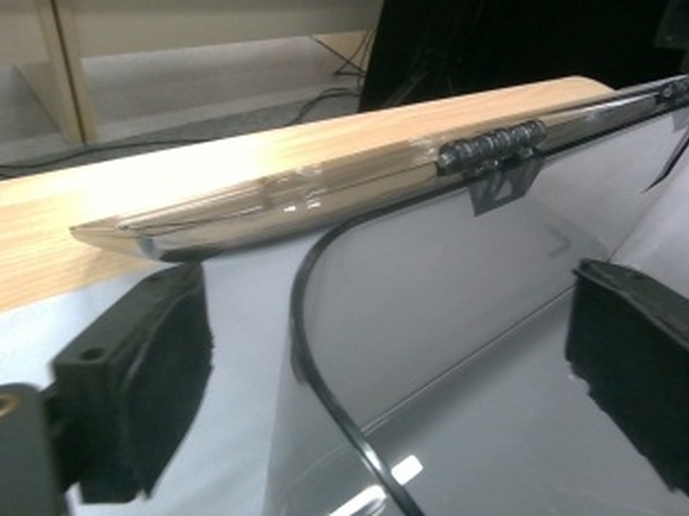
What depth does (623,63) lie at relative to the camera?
3.550ft

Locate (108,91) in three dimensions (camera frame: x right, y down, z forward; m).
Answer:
(-0.744, -0.527, 1.455)

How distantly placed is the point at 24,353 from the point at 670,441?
0.539 ft

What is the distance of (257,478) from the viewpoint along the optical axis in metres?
0.130

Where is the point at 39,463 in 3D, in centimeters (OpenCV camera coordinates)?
(-3.3, 2.2, 5.0)

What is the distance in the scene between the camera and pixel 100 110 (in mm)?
1376

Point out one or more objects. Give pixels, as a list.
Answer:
- hinge (491, 147)

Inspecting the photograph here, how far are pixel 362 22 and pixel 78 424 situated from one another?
66.85 inches

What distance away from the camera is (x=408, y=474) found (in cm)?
14.0

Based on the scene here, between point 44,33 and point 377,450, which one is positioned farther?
point 44,33

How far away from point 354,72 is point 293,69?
10.87 inches

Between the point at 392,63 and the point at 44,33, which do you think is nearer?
the point at 44,33

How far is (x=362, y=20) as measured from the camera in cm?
154.6

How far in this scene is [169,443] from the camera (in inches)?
2.99

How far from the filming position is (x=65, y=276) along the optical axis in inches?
6.96

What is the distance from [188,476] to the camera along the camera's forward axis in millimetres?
127

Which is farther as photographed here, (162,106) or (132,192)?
(162,106)

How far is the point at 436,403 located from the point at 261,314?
0.069 metres
